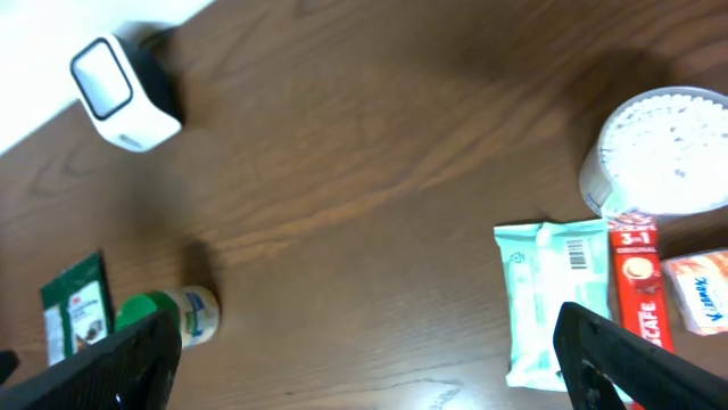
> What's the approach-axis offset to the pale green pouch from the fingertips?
about 189 mm
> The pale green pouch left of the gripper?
no
